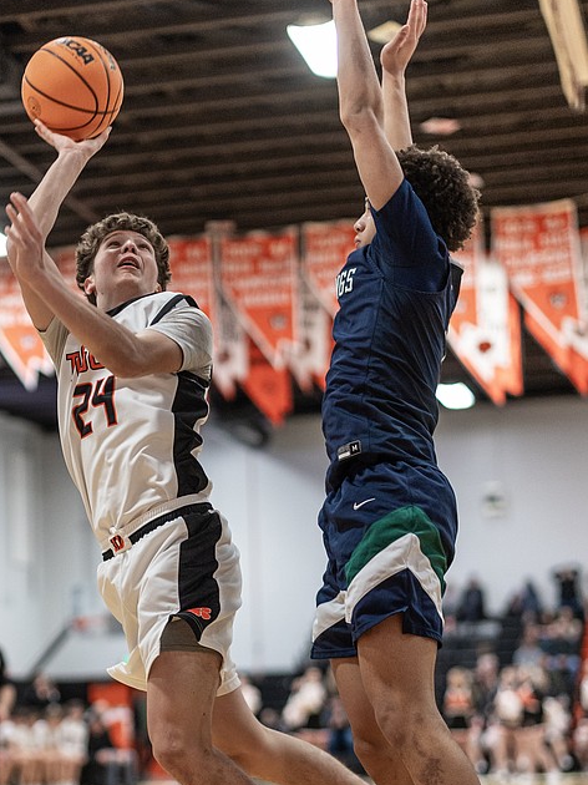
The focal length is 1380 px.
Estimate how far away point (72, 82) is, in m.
3.992
